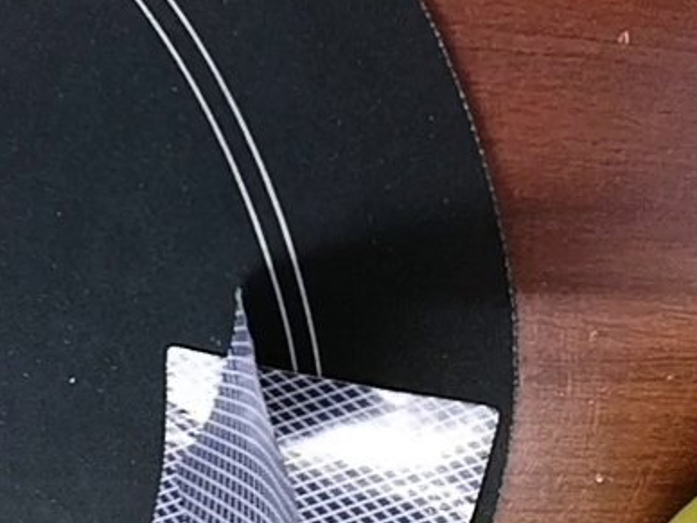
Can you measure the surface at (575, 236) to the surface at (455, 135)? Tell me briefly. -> Around 3.4 cm, point to point.
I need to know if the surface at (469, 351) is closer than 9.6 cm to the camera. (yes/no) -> No
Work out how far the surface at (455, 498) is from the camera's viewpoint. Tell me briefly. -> 14.3 cm, roughly.
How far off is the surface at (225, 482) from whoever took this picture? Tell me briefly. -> Estimated at 13.7 cm.
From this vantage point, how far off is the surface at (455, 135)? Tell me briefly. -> Estimated at 12.3 cm.
